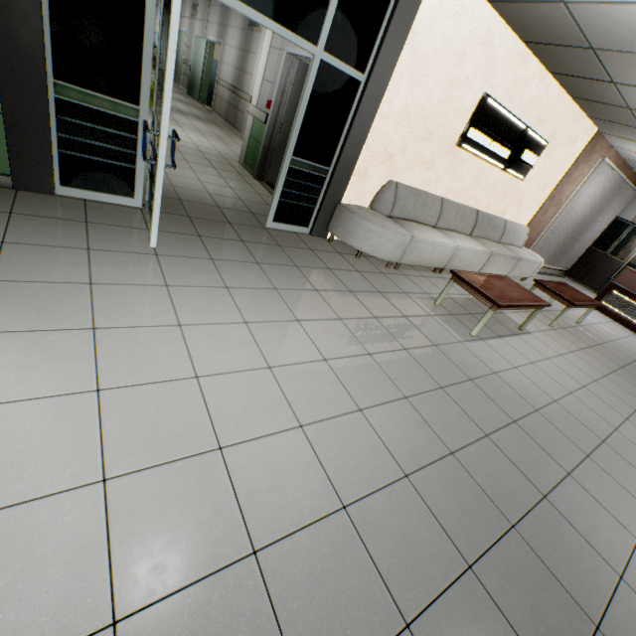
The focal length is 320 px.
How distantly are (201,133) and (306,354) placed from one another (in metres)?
7.95

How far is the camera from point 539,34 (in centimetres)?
406

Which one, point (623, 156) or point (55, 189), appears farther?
point (623, 156)

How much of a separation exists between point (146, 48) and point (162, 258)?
5.97 ft

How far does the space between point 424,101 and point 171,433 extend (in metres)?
5.00

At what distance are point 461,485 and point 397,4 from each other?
184 inches

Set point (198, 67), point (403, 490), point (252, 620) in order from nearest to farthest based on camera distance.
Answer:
point (252, 620)
point (403, 490)
point (198, 67)

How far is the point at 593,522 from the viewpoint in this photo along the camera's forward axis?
2.20m

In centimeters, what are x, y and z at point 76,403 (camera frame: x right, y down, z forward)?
(-119, 42, 157)

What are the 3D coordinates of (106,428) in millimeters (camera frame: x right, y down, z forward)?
(-1013, 532, 1525)

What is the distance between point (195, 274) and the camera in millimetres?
2854

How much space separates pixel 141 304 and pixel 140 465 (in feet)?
4.05

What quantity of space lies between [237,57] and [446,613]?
12.9 meters

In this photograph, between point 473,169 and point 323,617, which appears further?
point 473,169

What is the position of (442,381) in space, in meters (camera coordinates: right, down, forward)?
(1.15, 0.58, 2.93)

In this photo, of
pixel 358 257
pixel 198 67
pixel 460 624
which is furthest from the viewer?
pixel 198 67

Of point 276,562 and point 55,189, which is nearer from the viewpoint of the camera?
point 276,562

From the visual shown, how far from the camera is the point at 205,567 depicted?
1243 millimetres

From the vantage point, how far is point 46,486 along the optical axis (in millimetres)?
1267

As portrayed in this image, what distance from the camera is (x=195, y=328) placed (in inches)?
90.6

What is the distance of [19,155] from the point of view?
9.14ft

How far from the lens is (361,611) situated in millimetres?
1312

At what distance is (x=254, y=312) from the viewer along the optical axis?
272 centimetres
